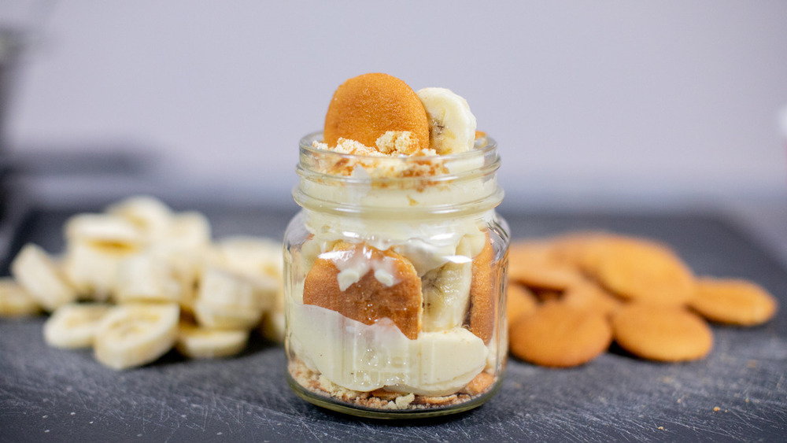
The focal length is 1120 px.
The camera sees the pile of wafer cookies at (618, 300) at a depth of 52 centimeters.
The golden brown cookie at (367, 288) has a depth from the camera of 38 centimeters.
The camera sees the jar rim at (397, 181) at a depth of 38 centimeters.
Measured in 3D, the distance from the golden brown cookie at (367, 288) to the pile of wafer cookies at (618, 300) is 18 centimeters.
